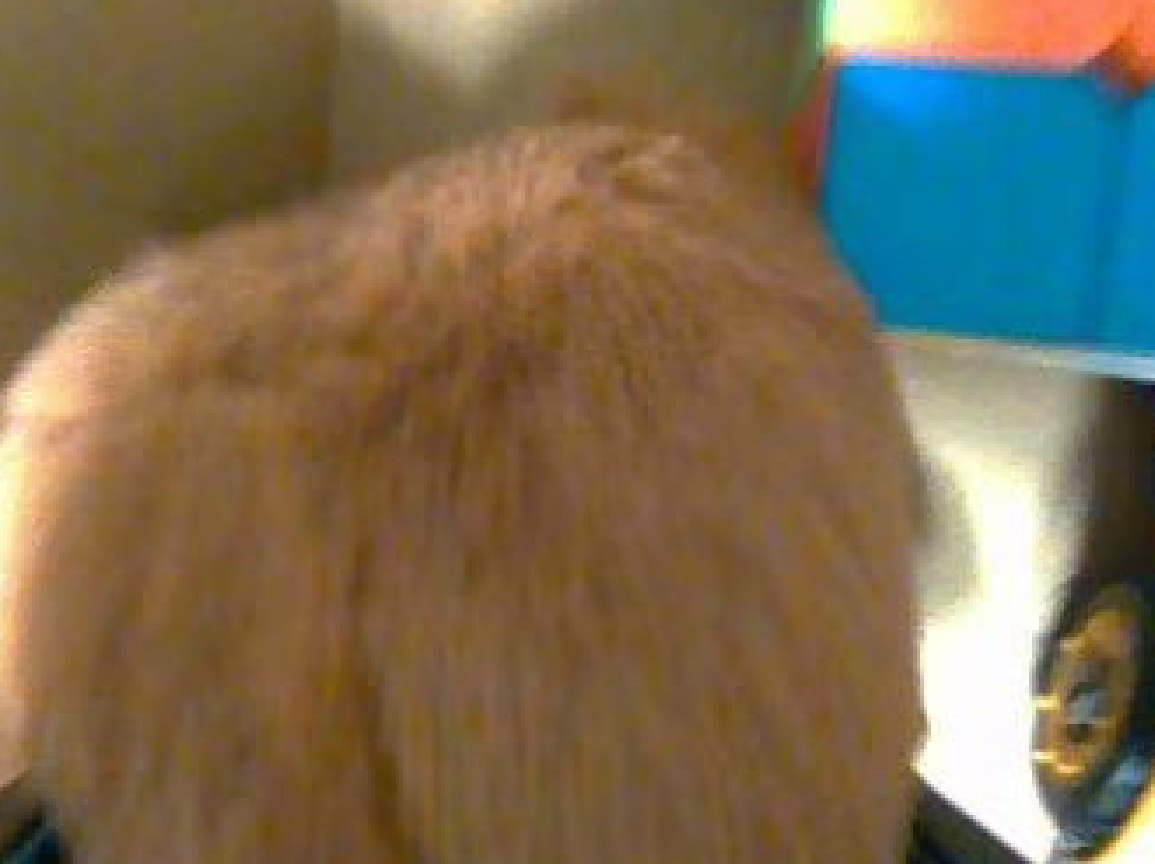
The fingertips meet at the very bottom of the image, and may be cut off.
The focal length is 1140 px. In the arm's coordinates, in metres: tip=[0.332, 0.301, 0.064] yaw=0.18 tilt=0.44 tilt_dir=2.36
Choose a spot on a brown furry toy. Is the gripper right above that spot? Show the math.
Brown furry toy: at (449, 561)
Spot straight below the gripper: (466, 831)
Error right in the picture ≈ 0.005 m
Error up in the picture ≈ 0.027 m
Picture right, in the arm's axes = (cos(yaw), sin(yaw)) = (cos(0.18), sin(0.18)) = (0.984, 0.179)
Picture up, in the arm's axes = (-sin(yaw), cos(yaw)) = (-0.179, 0.984)
Move = error right · picture right + error up · picture up = 0.005 · (0.984, 0.179) + 0.027 · (-0.179, 0.984) = (0.000, 0.027) m
New position = tip + move = (0.332, 0.301) + (0.000, 0.027) = (0.332, 0.328) m
Distance to move = √(0.000² + 0.027²) = 0.027 m
Lined up (within 0.02 m)? 0.027 ≥ 0.02, so no
